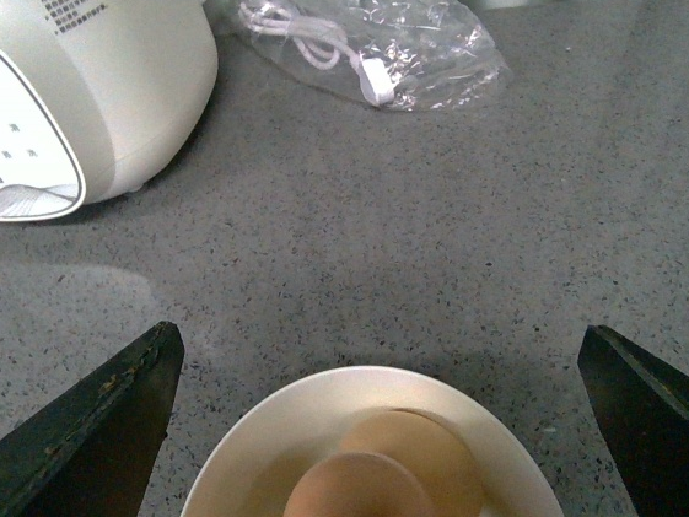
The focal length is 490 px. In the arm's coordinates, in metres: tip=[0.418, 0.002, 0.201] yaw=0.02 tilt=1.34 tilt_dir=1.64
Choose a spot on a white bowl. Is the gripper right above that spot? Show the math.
White bowl: at (292, 430)
Going straight down, the gripper lands at: (399, 478)
Gap right in the image ≈ -0.038 m
Gap up in the image ≈ 0.021 m
Image right, in the arm's axes = (cos(yaw), sin(yaw)) = (cos(0.02), sin(0.02)) = (1.000, 0.020)
Image up, in the arm's axes = (-sin(yaw), cos(yaw)) = (-0.020, 1.000)
Move = gap right * image right + gap up * image up = -0.038 * (1.000, 0.020) + 0.021 * (-0.020, 1.000) = (-0.038, 0.020) m
Goal = tip + move = (0.418, 0.002) + (-0.038, 0.020) = (0.380, 0.022) m
Length of the move = sqrt((-0.038)^2 + 0.020^2) = 0.043 m
Lined up (within 0.02 m)? 0.043 >= 0.02, so no
